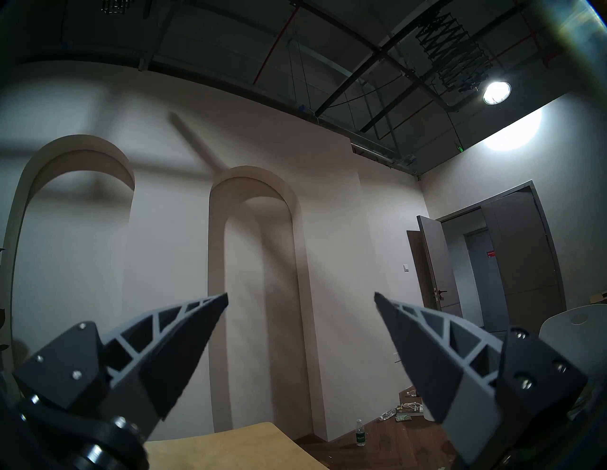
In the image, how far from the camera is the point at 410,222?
11.227 ft

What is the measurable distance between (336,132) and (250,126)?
126.7cm

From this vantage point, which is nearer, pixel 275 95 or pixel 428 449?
pixel 428 449

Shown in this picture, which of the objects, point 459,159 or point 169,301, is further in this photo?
point 459,159

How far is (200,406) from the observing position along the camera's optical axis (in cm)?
119.7

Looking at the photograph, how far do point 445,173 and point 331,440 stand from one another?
3.916 metres

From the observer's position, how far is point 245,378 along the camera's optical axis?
61.02 inches

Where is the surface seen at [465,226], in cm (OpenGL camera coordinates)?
(376.0, 20.4, -492.2)

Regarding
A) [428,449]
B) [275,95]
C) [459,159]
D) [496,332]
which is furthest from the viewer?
[496,332]

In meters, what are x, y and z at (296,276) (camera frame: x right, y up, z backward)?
(-0.032, -0.369, -2.050)

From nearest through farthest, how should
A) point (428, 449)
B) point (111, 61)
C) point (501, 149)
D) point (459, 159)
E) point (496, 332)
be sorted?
1. point (428, 449)
2. point (111, 61)
3. point (501, 149)
4. point (459, 159)
5. point (496, 332)

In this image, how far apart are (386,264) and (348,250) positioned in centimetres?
83.5

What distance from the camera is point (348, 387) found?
1.734m

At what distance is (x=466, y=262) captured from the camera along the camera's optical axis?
480.9 centimetres

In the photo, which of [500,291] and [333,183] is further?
[500,291]

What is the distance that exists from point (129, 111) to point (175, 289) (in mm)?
1375

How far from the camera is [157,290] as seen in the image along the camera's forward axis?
1.287 metres

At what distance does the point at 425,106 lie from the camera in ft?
14.151

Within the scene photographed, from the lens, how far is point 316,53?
3.526 meters

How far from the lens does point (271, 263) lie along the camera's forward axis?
6.429 ft

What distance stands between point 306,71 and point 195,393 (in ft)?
15.474

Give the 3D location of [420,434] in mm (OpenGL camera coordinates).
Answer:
(854, -1411, -1355)

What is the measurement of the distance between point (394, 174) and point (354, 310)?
2.549 metres
